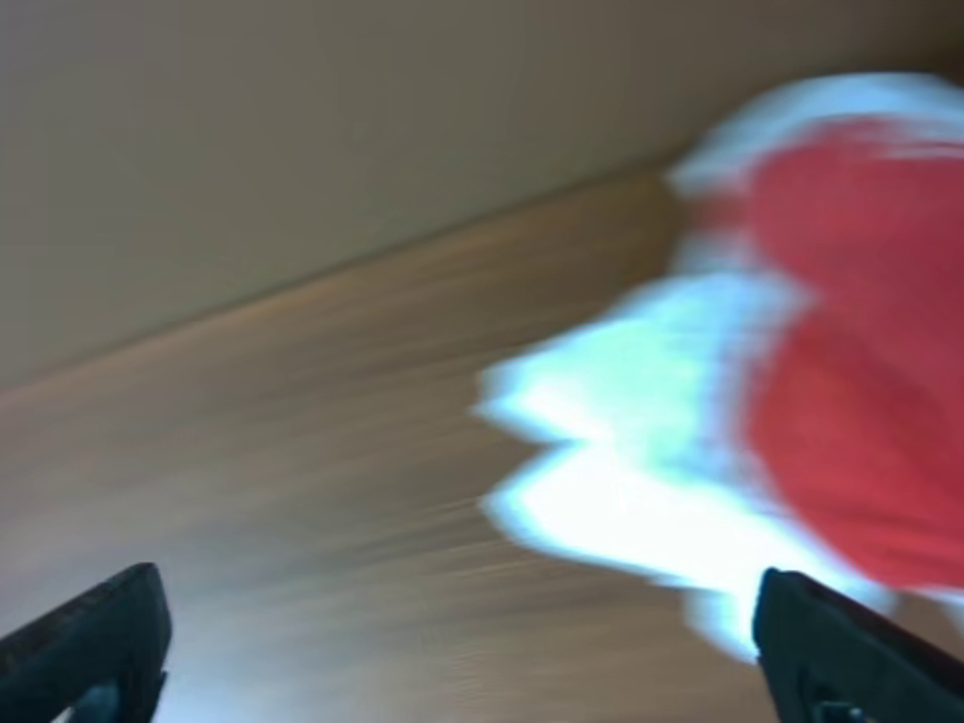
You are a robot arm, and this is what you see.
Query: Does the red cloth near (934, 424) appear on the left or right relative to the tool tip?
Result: right
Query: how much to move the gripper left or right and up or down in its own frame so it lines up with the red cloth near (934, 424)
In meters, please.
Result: right: 0.211 and down: 0.080
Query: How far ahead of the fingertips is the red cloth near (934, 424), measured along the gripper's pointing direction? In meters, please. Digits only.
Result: 0.189
